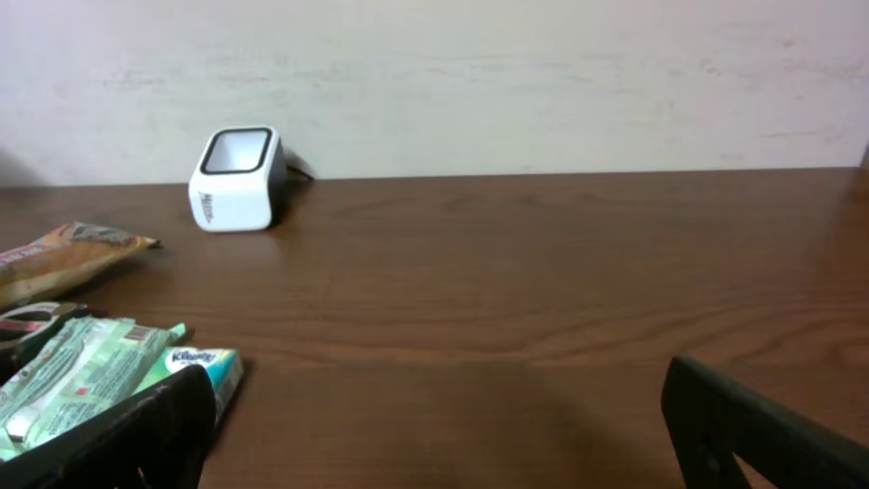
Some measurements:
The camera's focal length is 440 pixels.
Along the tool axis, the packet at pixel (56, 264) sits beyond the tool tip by 10in.
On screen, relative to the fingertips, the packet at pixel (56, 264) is higher.
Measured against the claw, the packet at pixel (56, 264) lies left.
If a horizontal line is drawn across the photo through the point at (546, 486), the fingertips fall above it.
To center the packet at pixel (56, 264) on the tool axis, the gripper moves 13in to the left and 4in down.
